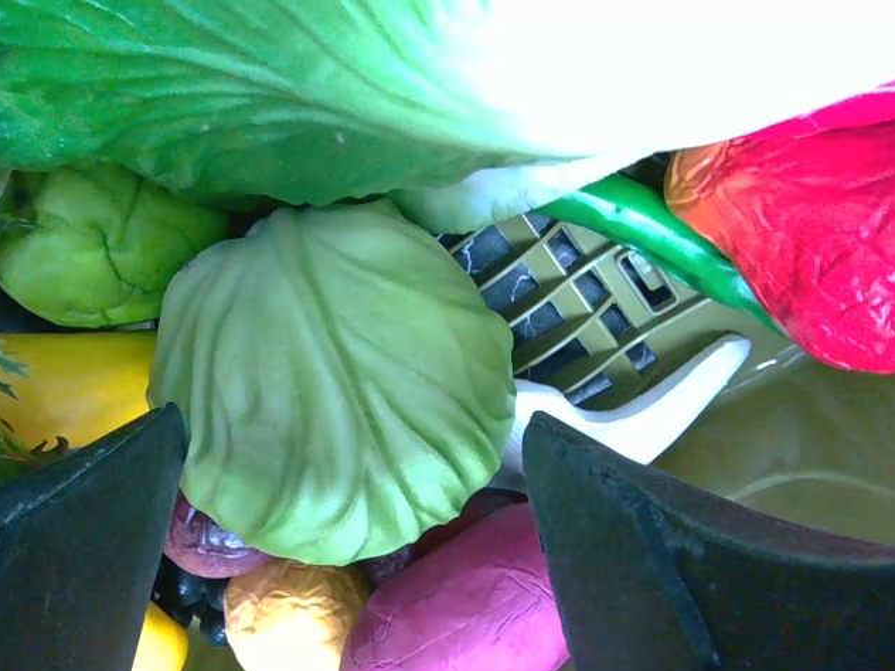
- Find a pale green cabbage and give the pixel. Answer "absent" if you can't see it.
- (336, 382)
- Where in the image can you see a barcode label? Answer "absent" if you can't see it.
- absent
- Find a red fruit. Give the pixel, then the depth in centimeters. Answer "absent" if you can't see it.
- (860, 241), 12.6cm
